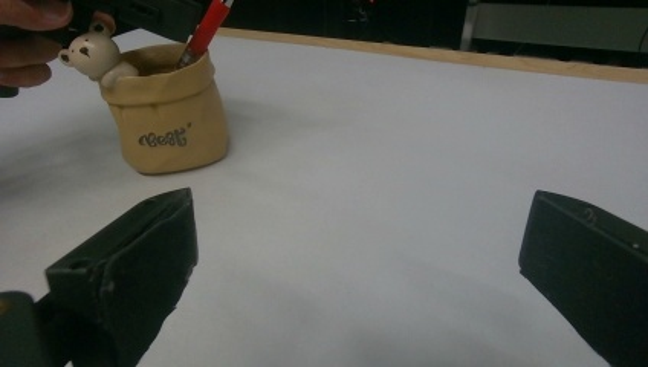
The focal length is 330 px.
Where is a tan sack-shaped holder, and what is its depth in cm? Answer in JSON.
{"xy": [165, 103], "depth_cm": 22.0}
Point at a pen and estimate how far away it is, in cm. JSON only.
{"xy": [213, 16], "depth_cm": 21.9}
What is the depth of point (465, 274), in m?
0.171
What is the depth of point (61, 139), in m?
0.312
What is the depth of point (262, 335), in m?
0.154
